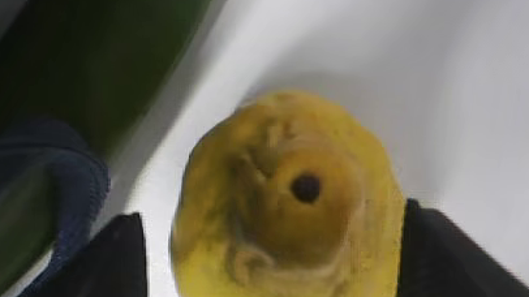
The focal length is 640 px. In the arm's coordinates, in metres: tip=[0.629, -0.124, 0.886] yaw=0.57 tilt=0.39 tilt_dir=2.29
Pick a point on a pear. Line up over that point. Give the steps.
Pear: at (289, 245)
Where the gripper would land: (278, 234)
Offset right in the picture ~ 0.003 m
Offset up in the picture ~ -0.002 m
Picture right, in the arm's axes = (cos(yaw), sin(yaw)) = (cos(0.57), sin(0.57)) = (0.842, 0.540)
Picture up, in the arm's axes = (-sin(yaw), cos(yaw)) = (-0.540, 0.842)
Move = offset right * picture right + offset up * picture up = 0.003 * (0.842, 0.540) + (-0.002) * (-0.540, 0.842) = (0.004, 0.000) m
Target = tip + move = (0.629, -0.124) + (0.004, 0.000) = (0.633, -0.124) m
Length of the move = sqrt(0.004**2 + 0.000**2) = 0.004 m
Lined up already (within 0.02 m)? 0.004 < 0.02, so yes
